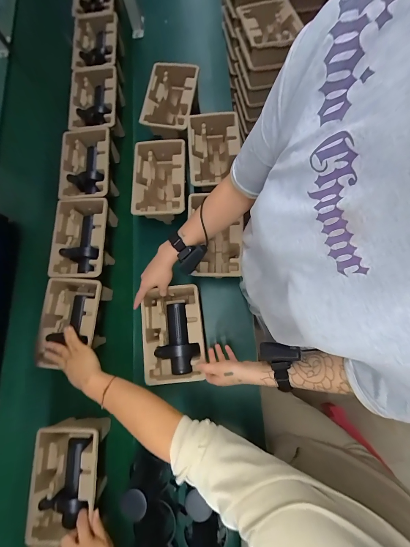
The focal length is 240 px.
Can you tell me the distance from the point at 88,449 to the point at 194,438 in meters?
0.295

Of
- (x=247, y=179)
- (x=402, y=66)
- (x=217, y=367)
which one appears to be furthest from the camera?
(x=217, y=367)

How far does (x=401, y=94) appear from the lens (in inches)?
6.38

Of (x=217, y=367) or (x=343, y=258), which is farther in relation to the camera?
(x=217, y=367)

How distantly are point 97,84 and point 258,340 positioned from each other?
93.1 cm

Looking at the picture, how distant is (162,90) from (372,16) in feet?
2.403

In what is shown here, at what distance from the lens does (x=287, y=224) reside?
0.261 m

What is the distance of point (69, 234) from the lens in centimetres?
67.8

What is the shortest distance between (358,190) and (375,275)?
0.232 feet

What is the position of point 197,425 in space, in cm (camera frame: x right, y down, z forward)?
(-1.4, 29.6, 46.5)

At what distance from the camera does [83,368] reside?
0.525 m

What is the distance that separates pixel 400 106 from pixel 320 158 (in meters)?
0.060

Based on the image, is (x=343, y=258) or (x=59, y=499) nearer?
(x=343, y=258)

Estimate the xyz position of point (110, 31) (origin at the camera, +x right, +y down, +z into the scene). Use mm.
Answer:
(-297, -756, 748)

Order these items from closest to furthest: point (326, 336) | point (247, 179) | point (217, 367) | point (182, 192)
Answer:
1. point (326, 336)
2. point (247, 179)
3. point (217, 367)
4. point (182, 192)

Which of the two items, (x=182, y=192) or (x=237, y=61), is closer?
(x=182, y=192)

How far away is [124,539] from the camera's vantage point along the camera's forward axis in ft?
1.649

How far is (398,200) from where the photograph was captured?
0.549 feet

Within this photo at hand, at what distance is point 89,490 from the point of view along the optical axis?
0.525 m

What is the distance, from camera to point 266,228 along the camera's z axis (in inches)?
11.63

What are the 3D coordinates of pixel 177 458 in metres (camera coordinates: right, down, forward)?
(-0.049, 0.325, 0.420)

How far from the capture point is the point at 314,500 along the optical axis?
14.68 inches

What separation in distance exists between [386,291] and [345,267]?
0.121 feet
